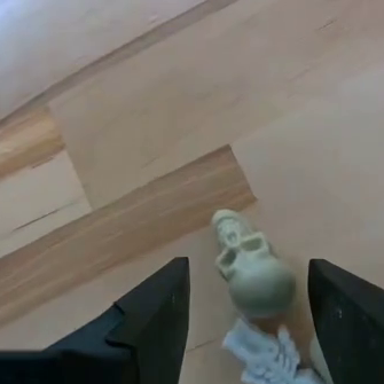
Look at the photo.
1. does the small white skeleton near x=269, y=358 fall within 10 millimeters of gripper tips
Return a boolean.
False
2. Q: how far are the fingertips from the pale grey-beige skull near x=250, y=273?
Around 0.2 centimeters.
